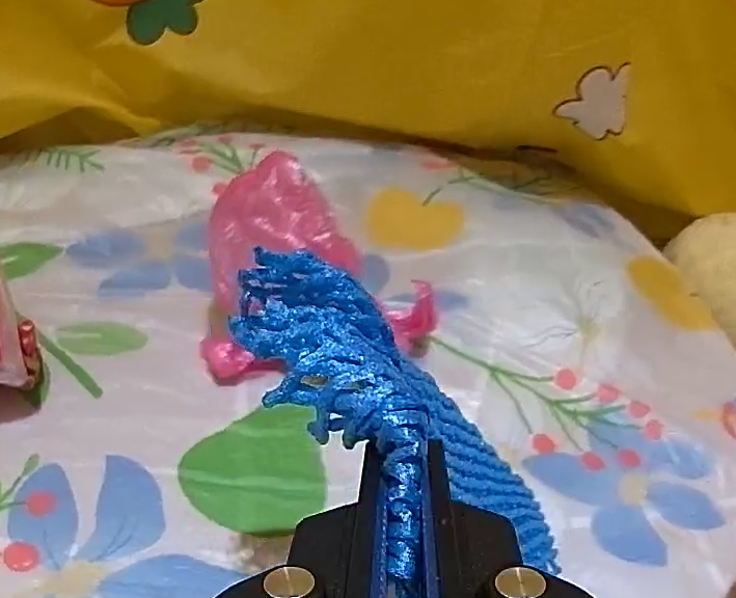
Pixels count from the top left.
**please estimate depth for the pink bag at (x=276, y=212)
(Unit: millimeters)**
Measured from the camera, the pink bag at (x=276, y=212) is 253 millimeters away.

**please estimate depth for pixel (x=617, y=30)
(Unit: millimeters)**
Measured from the camera, pixel (x=617, y=30) is 361 millimeters away.

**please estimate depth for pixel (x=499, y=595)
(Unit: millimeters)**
Measured from the camera, pixel (x=499, y=595) is 73 millimeters away.

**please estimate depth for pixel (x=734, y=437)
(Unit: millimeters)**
Measured from the camera, pixel (x=734, y=437) is 309 millimeters away.

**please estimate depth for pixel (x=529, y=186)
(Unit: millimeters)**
Measured from the camera, pixel (x=529, y=186) is 462 millimeters away.

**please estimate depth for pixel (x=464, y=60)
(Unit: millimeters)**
Measured from the camera, pixel (x=464, y=60) is 382 millimeters away.

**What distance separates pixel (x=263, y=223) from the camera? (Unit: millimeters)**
The depth of pixel (x=263, y=223) is 253 millimeters.

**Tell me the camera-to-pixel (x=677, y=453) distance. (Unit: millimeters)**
Pixel (x=677, y=453) is at a depth of 292 millimeters.

